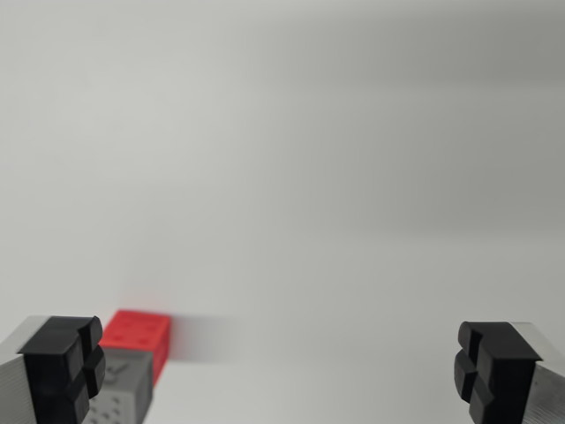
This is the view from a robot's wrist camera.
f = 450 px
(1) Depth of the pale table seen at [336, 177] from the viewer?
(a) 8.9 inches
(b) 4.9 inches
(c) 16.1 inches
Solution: c
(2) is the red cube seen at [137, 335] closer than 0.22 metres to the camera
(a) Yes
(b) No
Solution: b
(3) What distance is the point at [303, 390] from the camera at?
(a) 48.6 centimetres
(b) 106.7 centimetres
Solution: a
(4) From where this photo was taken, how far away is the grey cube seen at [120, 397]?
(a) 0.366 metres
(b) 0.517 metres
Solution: a
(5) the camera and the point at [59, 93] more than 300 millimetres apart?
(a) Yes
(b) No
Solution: a
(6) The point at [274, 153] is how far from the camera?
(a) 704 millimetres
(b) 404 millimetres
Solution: b
